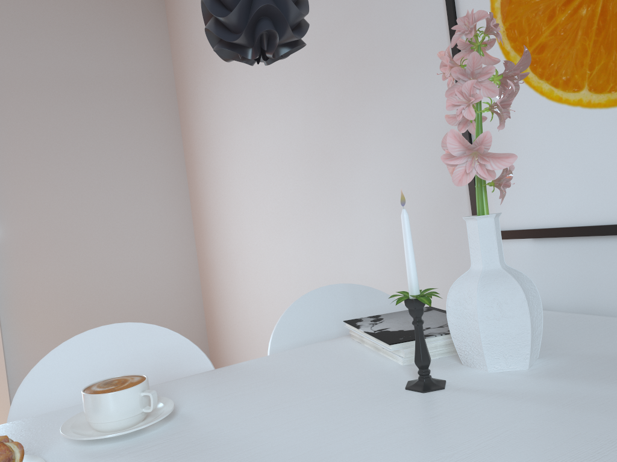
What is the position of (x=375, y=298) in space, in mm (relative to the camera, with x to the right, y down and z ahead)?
(212, 186, 1358)

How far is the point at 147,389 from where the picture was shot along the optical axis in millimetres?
782

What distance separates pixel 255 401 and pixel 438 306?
0.85 metres

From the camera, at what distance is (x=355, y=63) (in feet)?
5.68

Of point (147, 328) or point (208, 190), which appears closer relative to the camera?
point (147, 328)

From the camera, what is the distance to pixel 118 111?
3174 millimetres

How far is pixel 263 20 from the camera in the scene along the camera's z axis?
2.61ft

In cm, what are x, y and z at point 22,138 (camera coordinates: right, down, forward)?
(-148, -47, 292)

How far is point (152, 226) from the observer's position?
3232 millimetres

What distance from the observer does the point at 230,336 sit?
3.01 m

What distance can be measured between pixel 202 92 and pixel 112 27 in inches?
30.0

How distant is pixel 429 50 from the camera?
144cm

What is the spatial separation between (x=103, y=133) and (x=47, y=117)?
1.01 feet

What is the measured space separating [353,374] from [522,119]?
2.35 feet

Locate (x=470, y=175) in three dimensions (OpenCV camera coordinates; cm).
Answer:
(27, -7, 80)

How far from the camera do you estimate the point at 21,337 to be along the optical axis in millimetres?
2867

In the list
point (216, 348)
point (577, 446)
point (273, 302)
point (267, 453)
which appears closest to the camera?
point (577, 446)

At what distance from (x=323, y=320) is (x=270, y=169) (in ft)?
3.84

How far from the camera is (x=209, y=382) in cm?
95

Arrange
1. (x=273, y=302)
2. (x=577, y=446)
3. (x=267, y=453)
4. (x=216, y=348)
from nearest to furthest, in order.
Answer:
(x=577, y=446) → (x=267, y=453) → (x=273, y=302) → (x=216, y=348)

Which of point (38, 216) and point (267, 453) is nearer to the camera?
point (267, 453)

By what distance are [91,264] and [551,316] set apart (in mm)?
2564

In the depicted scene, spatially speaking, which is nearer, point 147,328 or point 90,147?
point 147,328
